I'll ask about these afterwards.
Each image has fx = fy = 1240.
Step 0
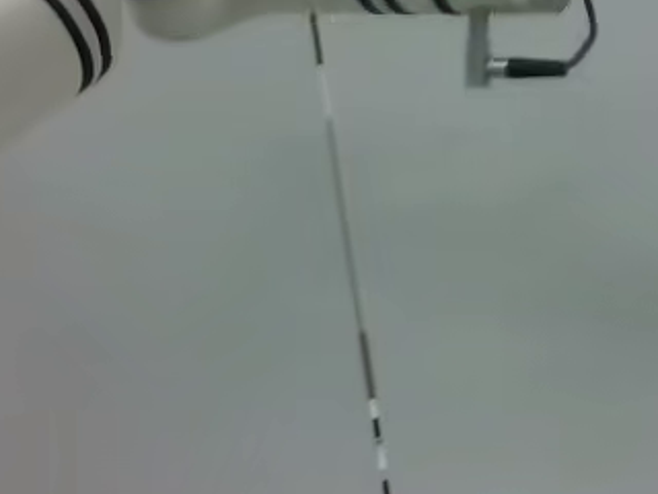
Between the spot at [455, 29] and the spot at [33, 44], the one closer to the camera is the spot at [33, 44].
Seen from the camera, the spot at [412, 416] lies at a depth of 77.9 centimetres.
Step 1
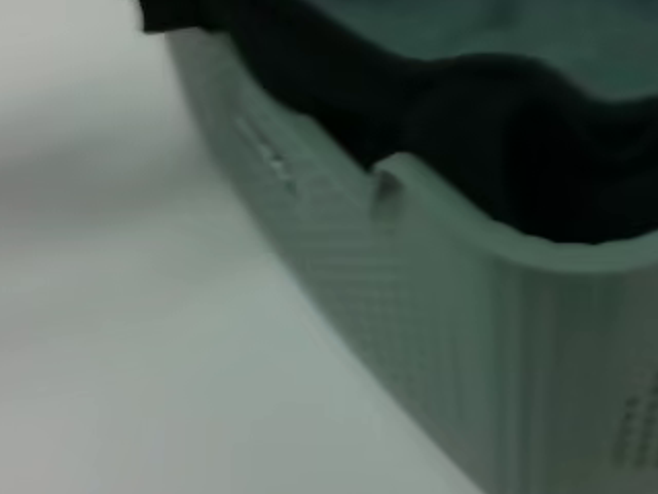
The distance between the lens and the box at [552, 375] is 38.1 centimetres.
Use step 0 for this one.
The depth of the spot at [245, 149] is 78.0 centimetres.
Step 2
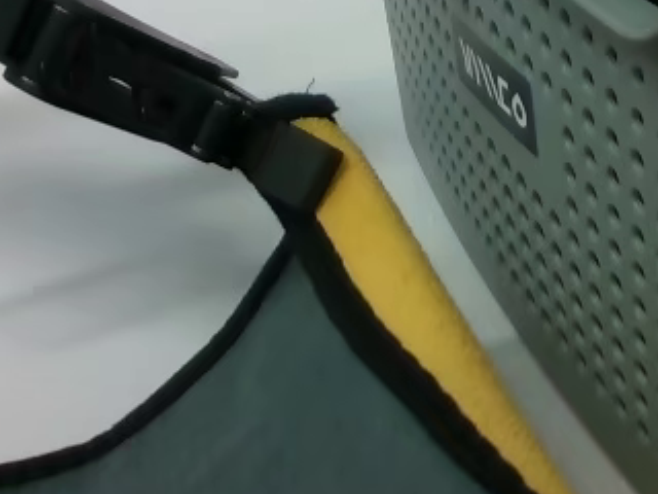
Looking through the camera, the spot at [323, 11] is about 62.2 centimetres away.
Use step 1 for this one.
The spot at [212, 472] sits 50.2 centimetres from the camera.
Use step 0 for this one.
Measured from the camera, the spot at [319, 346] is 77.8 centimetres away.
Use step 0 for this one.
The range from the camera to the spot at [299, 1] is 53.8 centimetres.
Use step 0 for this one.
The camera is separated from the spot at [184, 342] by 78.0 centimetres.
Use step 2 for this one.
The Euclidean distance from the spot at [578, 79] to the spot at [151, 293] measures 21.4 centimetres.
